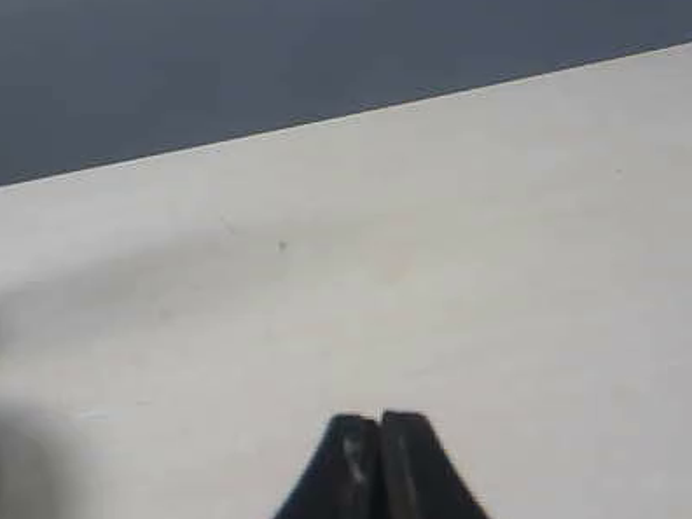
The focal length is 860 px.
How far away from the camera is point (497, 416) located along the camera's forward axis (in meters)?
0.360

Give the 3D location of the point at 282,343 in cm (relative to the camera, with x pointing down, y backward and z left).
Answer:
(4.2, -43.7, 3.2)

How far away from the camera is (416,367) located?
39.7 cm

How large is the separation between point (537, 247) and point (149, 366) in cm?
21.1

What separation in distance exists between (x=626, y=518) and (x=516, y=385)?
82 mm

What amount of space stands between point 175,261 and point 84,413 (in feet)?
0.423

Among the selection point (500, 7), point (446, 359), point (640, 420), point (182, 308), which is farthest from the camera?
point (500, 7)

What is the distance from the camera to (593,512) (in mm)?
310

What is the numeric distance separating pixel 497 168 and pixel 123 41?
0.539m

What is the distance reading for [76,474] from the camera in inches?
15.39

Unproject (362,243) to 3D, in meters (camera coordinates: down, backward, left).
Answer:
(-0.009, -0.497, -0.010)

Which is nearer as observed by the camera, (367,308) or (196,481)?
(196,481)

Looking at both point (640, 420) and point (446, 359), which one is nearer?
point (640, 420)

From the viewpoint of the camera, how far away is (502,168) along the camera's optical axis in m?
0.535

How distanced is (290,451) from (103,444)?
93mm

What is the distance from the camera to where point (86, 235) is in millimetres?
588

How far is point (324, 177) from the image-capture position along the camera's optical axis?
579 mm

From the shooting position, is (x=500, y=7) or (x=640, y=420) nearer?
(x=640, y=420)

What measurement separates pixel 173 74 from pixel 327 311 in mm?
577

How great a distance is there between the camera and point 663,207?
1.506ft

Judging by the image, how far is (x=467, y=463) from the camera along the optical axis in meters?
0.342

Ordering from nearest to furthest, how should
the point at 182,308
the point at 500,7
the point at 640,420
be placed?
1. the point at 640,420
2. the point at 182,308
3. the point at 500,7

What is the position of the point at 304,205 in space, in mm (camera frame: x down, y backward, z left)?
(-35, -550, 26)
